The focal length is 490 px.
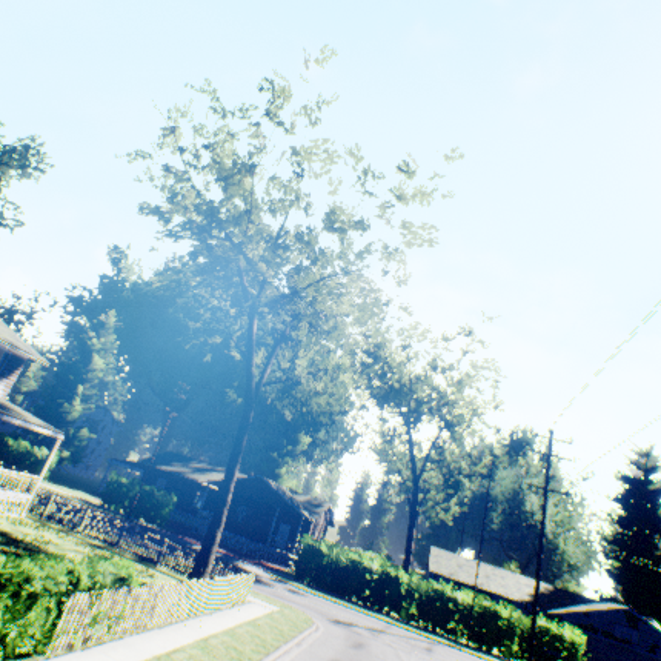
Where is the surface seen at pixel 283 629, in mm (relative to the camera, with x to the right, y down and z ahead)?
(-2033, 12139, 21352)

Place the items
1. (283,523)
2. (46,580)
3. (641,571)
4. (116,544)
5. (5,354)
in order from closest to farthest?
(46,580)
(116,544)
(5,354)
(283,523)
(641,571)

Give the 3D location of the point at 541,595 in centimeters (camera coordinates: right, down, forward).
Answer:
(2012, 2524, 5109)

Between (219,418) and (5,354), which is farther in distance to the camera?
(219,418)

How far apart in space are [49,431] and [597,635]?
148 feet

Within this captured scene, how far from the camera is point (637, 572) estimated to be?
200 ft

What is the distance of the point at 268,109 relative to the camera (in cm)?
1988

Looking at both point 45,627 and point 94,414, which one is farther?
point 94,414

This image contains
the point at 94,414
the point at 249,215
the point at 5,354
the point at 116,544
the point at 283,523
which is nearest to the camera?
the point at 249,215

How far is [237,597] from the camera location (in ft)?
75.7

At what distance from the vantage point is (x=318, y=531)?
2234 inches

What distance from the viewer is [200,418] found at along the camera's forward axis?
75.6 m

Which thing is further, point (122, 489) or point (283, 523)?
point (283, 523)

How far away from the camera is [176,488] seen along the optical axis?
55634 mm

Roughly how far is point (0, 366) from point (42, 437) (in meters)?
25.5

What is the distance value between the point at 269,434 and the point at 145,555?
52478 millimetres

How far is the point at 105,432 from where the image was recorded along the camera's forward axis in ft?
258

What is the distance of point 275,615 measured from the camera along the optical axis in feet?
77.1

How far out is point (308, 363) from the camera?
3052 inches

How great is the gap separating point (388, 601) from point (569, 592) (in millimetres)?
26043

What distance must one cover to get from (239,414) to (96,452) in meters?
22.4

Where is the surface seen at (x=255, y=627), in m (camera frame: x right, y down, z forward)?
(-2.97, 11.33, 19.97)

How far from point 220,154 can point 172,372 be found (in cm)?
5059
